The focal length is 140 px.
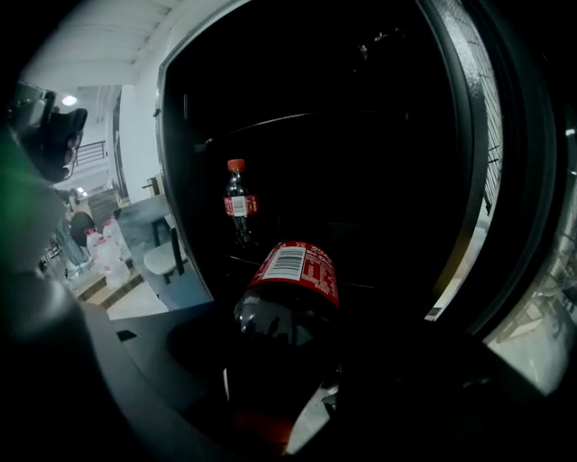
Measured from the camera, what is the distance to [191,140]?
166 millimetres

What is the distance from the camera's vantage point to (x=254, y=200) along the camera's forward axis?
216mm

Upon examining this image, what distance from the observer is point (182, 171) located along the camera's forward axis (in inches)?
6.66

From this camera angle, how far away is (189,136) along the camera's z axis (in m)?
0.161

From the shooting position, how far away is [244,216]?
216 mm

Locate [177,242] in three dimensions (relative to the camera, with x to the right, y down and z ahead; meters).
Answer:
(-0.587, 0.049, 0.592)

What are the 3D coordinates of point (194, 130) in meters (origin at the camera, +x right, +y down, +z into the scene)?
(-0.155, -0.167, 0.164)

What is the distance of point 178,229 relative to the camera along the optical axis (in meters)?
0.191

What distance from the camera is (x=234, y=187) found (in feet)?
0.662

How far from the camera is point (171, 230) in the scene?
1.852ft

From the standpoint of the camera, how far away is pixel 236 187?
0.662ft
